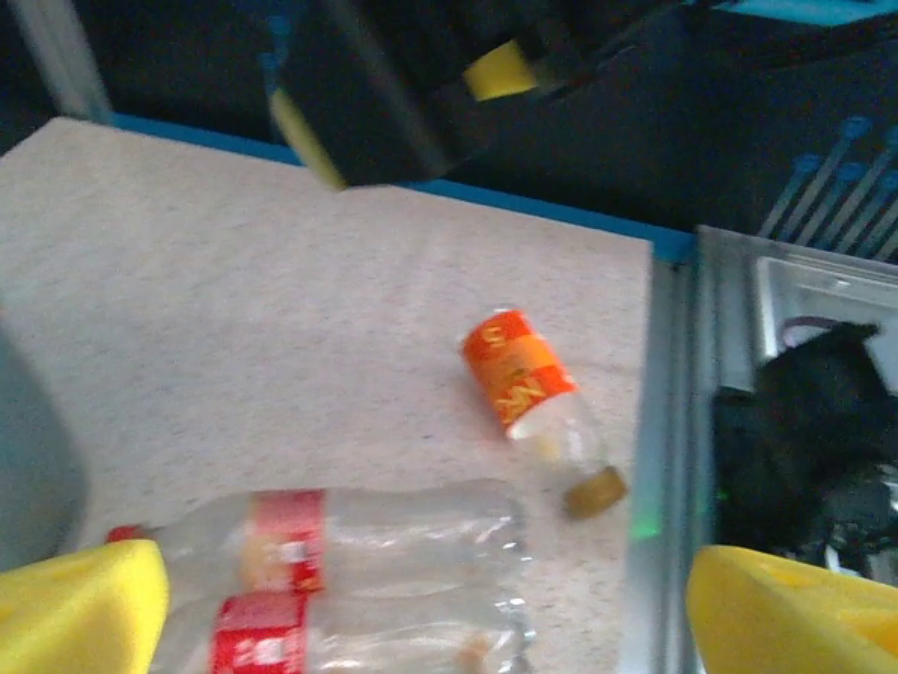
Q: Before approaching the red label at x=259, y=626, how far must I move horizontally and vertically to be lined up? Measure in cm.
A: Left 8.2cm, then down 17.8cm
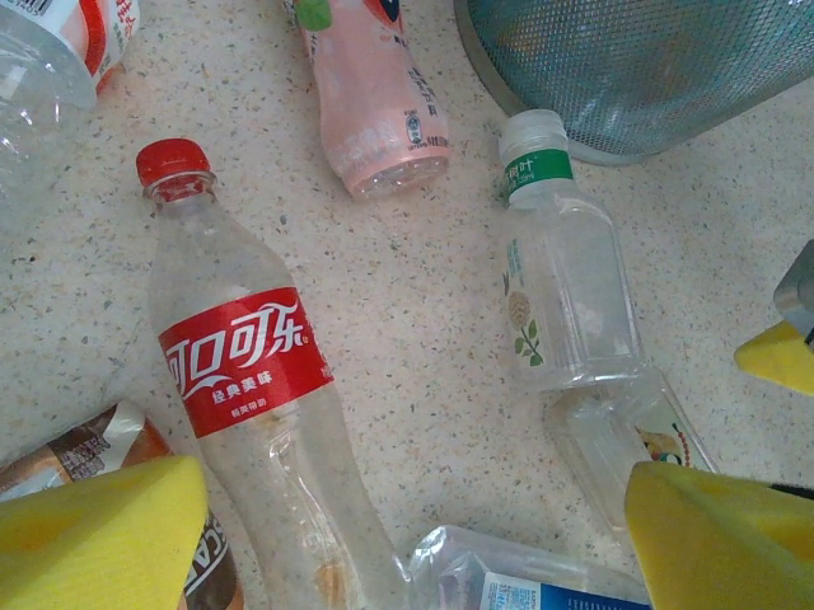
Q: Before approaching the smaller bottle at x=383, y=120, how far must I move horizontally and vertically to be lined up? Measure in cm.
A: Left 1.6cm, then up 4.4cm
